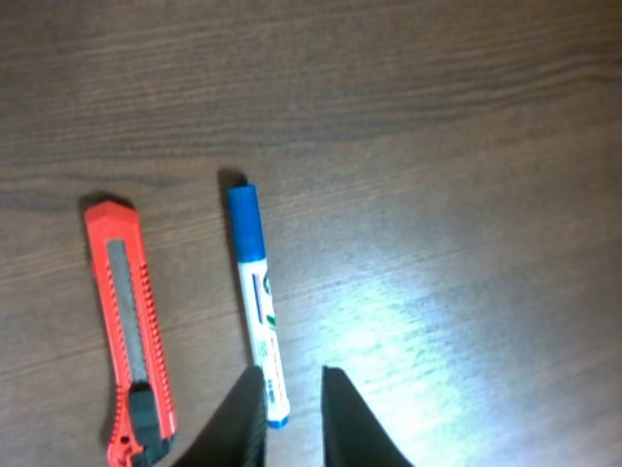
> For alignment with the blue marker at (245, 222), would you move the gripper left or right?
left
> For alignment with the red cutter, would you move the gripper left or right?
left
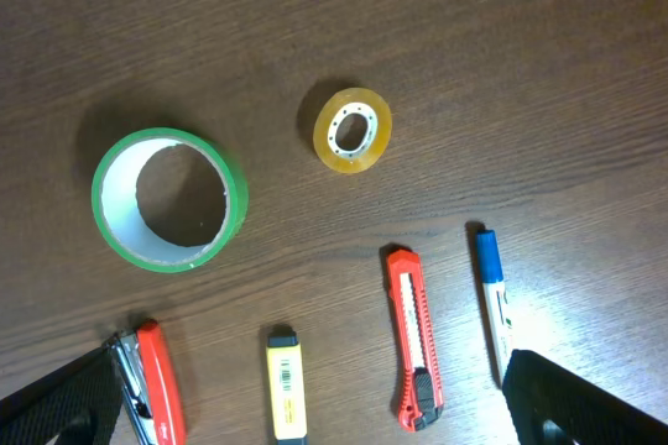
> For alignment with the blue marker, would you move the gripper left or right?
right
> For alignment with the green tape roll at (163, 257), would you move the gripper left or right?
left
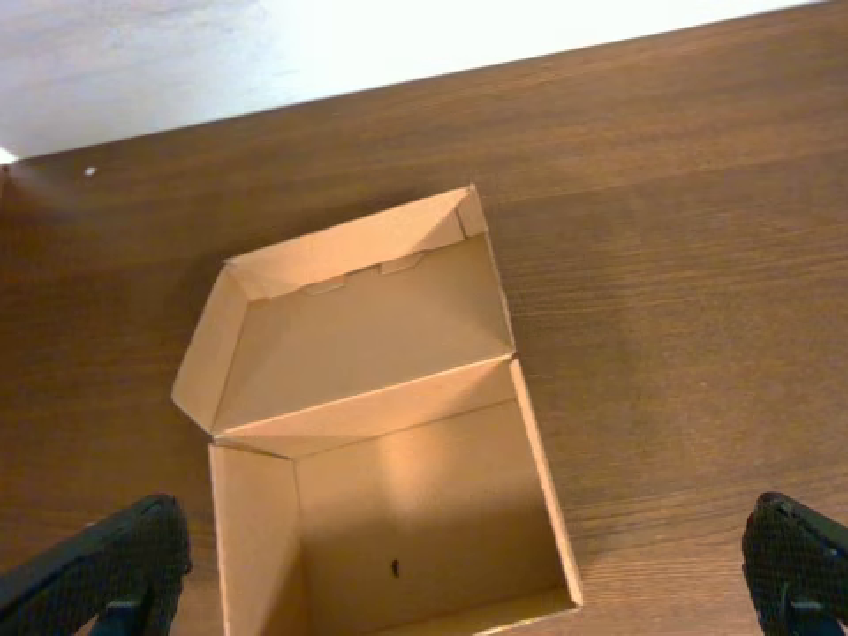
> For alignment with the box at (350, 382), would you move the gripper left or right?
left
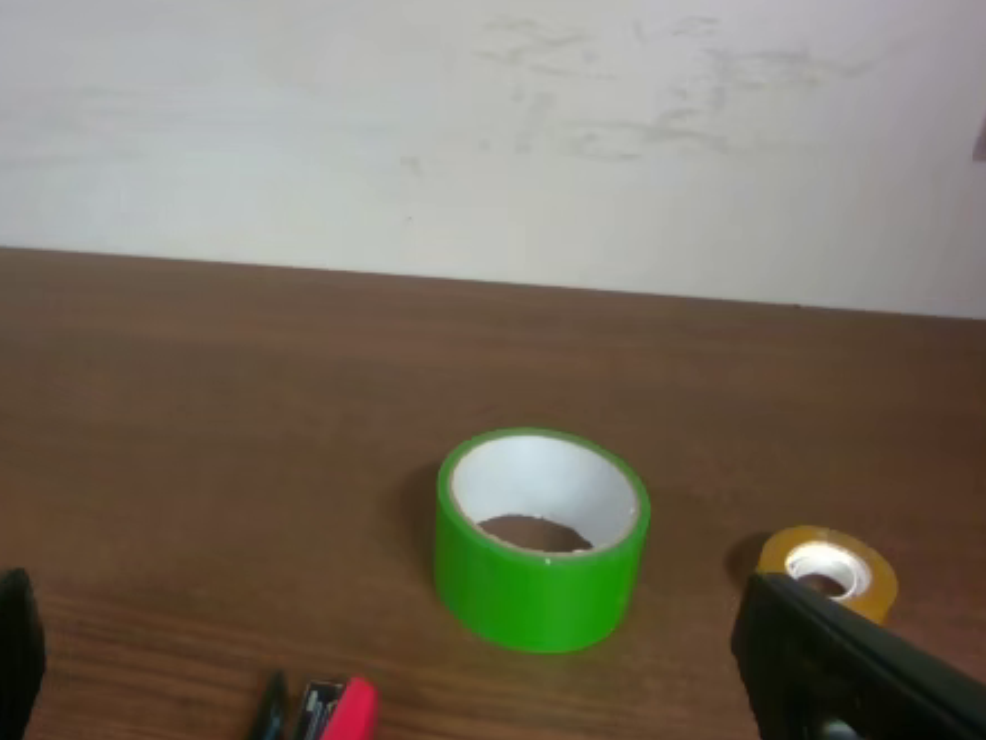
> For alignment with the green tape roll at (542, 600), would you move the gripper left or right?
right
